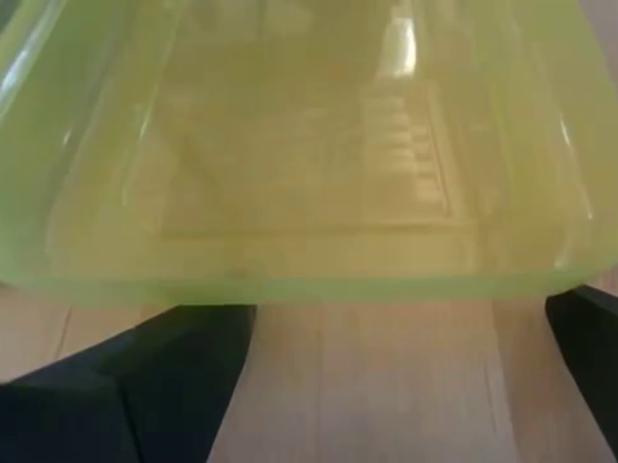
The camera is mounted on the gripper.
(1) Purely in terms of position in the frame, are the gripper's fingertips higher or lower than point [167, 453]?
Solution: Higher.
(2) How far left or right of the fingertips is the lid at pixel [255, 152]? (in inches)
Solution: Left by 1.8 in.
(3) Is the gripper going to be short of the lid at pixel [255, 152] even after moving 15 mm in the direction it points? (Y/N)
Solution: Y.
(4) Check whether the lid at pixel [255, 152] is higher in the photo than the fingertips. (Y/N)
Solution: Y.
